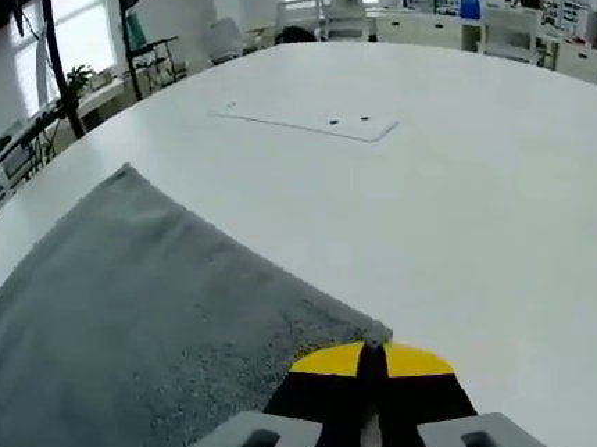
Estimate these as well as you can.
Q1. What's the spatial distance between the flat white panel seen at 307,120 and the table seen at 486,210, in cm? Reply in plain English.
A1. Straight line: 22.5 cm.

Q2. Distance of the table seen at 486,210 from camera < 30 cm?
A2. yes

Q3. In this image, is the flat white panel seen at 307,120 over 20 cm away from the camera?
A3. yes

